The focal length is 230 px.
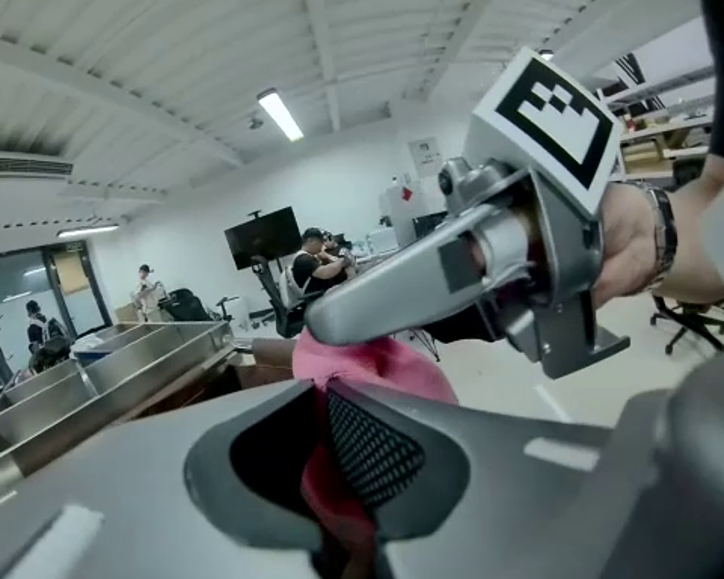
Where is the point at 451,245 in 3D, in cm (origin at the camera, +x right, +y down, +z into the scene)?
(4.1, -1.9, 10.1)

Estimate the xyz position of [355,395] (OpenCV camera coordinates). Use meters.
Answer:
(-0.002, 0.045, 0.093)

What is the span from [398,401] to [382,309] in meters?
0.039

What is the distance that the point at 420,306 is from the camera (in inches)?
4.15

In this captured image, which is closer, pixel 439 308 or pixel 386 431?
pixel 386 431

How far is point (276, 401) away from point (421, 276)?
8.1 cm

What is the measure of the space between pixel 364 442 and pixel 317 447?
37mm

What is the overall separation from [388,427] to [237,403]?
58mm

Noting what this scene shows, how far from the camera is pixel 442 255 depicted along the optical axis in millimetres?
102

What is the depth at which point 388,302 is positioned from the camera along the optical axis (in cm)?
10.4

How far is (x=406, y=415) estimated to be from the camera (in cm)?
7.6

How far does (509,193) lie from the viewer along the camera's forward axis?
4.05 inches

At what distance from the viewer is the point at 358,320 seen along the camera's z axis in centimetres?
10.5

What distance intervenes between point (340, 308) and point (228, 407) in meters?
0.063

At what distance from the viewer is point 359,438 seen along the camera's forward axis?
0.277 feet

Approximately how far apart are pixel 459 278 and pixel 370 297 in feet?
0.136

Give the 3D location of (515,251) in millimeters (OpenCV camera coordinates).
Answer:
(73, -16, 101)

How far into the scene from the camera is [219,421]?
6.5cm

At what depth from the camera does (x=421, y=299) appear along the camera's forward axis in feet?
0.344
